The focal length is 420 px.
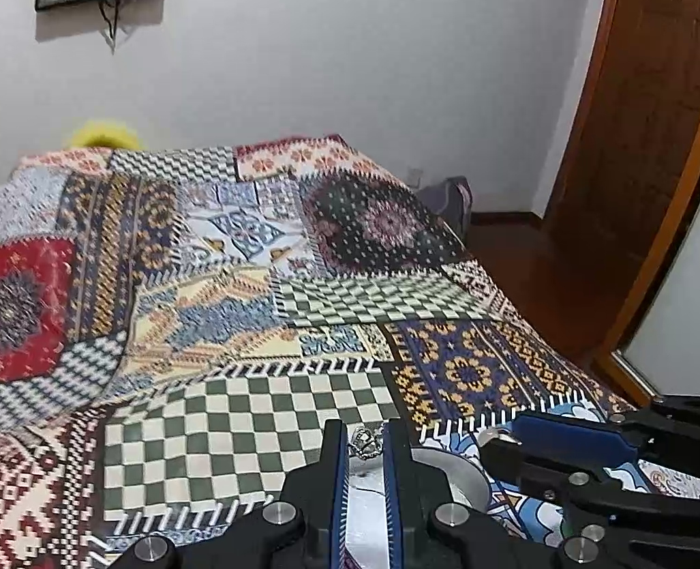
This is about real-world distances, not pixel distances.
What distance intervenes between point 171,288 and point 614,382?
1.299m

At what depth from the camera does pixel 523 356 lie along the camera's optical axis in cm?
36.1

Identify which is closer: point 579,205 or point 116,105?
point 116,105

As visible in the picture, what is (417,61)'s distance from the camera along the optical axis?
4.738 ft

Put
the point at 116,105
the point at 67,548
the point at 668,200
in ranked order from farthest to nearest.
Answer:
the point at 668,200
the point at 116,105
the point at 67,548

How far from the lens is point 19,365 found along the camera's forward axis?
367mm

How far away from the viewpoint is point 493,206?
2.074 metres

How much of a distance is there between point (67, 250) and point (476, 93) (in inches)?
65.58

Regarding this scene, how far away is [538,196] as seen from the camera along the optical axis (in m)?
2.118

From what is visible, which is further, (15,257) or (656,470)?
(15,257)

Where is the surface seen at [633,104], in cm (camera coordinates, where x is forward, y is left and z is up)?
(144.4, -125.1, 85.5)

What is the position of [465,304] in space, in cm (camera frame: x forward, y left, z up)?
(43.7, -12.3, -2.0)

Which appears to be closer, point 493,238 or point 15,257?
point 15,257

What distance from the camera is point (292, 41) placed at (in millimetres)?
1231

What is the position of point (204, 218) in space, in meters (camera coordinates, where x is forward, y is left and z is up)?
(0.557, 0.203, 0.094)

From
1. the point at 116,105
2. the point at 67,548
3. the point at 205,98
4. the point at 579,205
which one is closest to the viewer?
the point at 67,548

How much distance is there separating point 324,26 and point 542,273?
1.418 metres

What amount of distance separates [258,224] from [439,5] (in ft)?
4.247

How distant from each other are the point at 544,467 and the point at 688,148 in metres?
1.793

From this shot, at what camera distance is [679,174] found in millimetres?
1268

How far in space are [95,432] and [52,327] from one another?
268 mm

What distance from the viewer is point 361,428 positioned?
0.885ft

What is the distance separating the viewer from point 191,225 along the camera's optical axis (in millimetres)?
543
